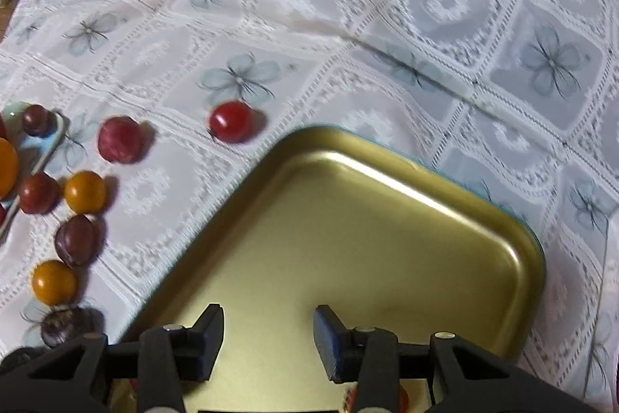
the dark reddish fruit located at (x=230, y=123) - width (millimeters): 35
